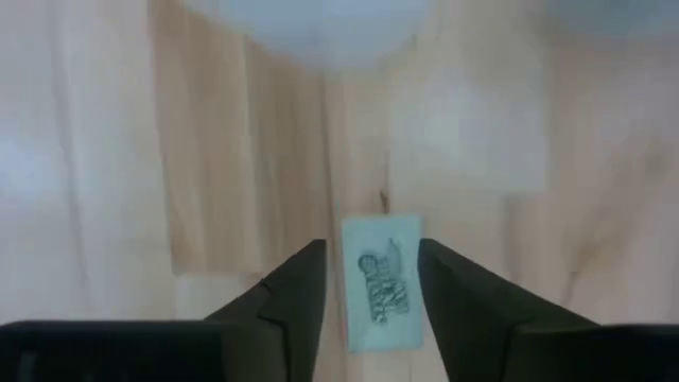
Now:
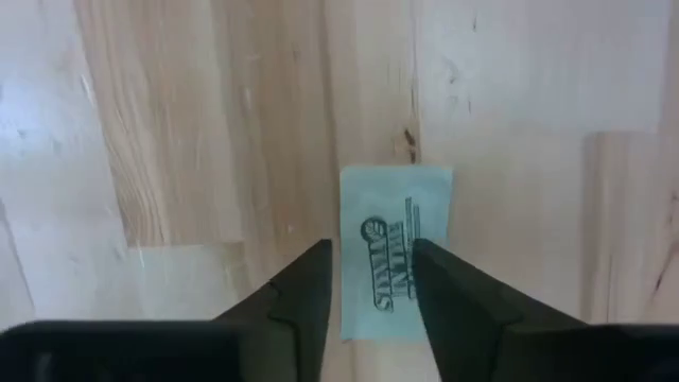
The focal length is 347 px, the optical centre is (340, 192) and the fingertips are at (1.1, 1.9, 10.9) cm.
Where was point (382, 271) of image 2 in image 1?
[376, 294]
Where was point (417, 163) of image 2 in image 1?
[391, 214]
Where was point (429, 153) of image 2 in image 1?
[401, 206]
